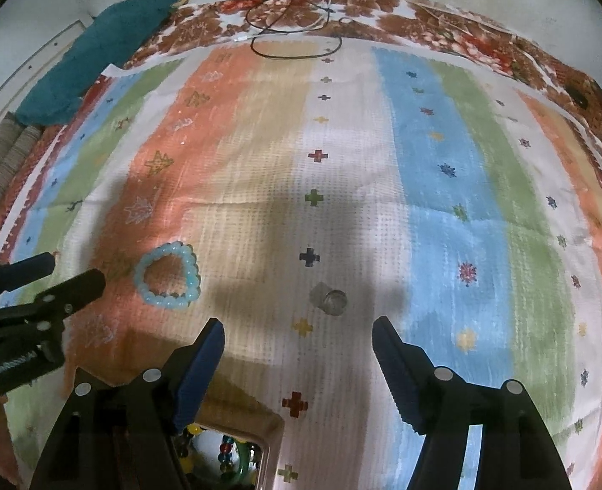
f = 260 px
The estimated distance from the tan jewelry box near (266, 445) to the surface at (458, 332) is 16.3 centimeters.
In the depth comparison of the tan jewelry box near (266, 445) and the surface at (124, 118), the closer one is the tan jewelry box near (266, 445).
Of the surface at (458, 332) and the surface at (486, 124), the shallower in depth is the surface at (458, 332).
